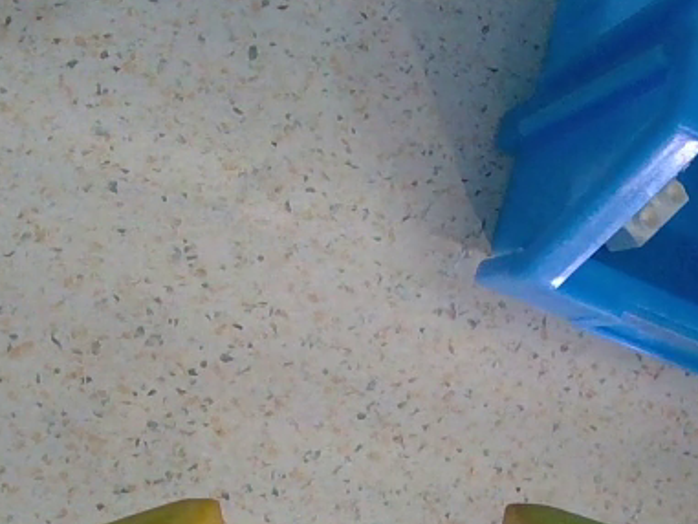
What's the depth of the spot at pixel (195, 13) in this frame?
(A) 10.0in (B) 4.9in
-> (A) 10.0in
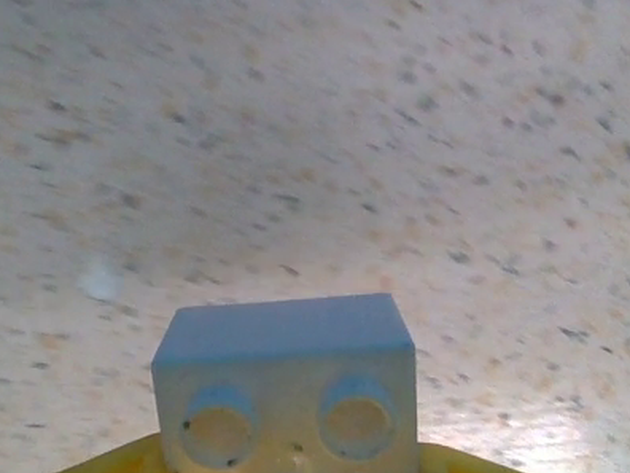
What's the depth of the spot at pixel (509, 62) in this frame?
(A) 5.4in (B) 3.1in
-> (A) 5.4in
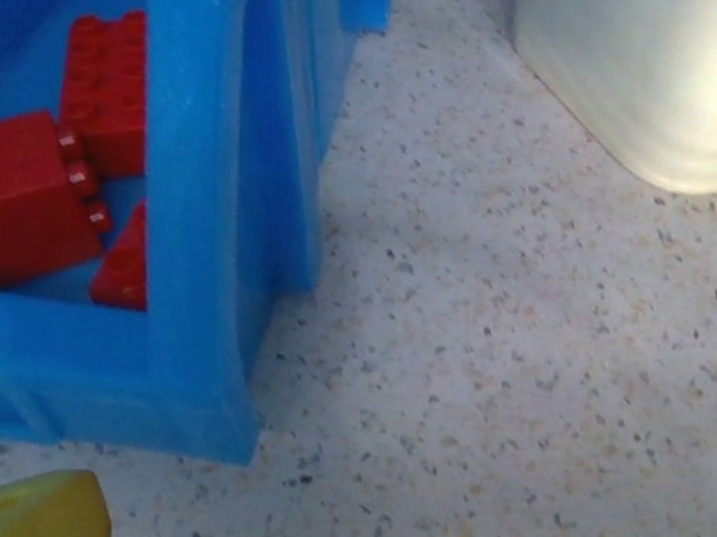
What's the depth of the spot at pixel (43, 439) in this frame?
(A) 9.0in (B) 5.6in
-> (B) 5.6in
